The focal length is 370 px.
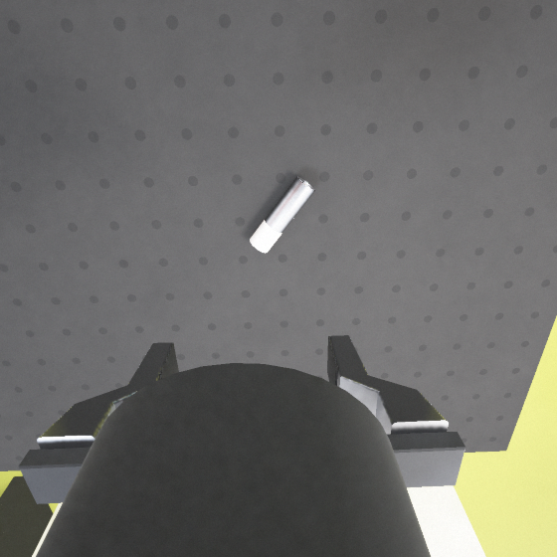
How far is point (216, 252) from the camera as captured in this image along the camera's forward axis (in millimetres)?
326

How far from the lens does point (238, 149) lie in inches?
11.31

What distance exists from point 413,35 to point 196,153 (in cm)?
17.4

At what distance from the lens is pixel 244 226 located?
31.6 centimetres

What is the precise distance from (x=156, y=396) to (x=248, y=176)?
0.797 feet

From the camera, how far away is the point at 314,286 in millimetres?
344

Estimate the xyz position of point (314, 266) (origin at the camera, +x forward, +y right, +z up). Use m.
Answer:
(0.334, 0.033, 0.011)

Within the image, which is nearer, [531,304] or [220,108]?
[220,108]

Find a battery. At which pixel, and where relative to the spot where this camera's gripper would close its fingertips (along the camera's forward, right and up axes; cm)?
(281, 214), offset (14.6, 1.3, 8.1)

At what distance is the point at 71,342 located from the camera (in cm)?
36.5

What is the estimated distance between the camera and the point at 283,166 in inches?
11.58

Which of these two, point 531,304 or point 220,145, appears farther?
point 531,304

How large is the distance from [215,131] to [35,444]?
0.407m

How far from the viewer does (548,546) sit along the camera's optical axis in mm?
1786

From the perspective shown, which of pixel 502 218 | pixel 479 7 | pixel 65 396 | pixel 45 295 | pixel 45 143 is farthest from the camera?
pixel 65 396

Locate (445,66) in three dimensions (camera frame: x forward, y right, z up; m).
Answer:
(0.265, 0.118, 0.151)

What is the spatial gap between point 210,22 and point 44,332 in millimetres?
307

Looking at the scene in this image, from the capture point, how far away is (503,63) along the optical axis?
0.870ft
